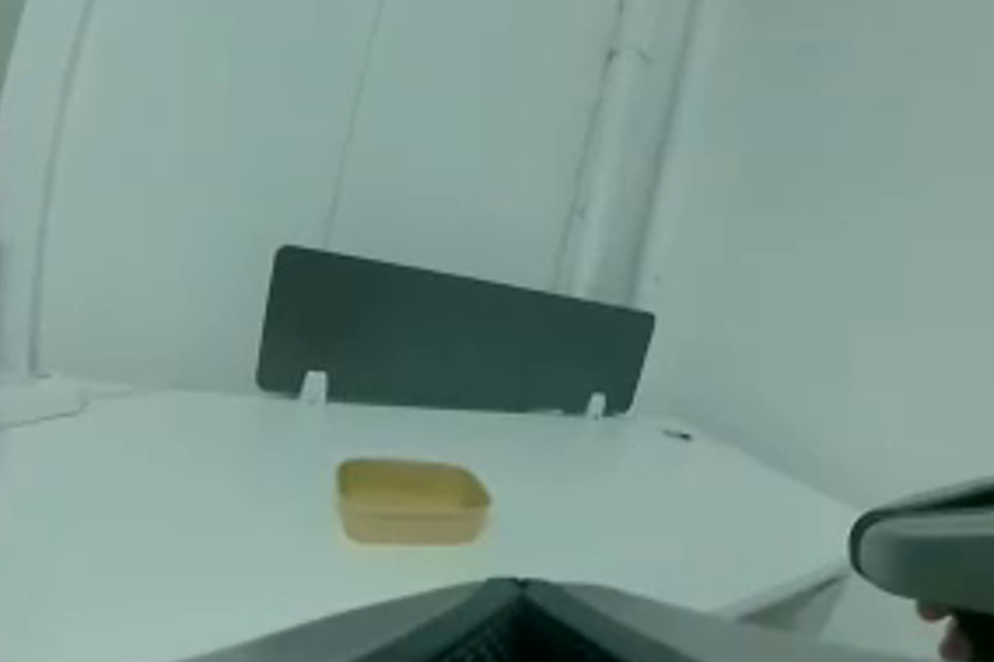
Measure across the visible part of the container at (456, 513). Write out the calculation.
Actual span ≈ 17.4 cm
Opposite edges: (341, 502), (488, 502)
Span in pixels = 488 - 341 = 147 px
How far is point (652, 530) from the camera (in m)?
0.69
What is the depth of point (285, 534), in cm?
49.3
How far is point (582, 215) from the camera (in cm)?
110.0
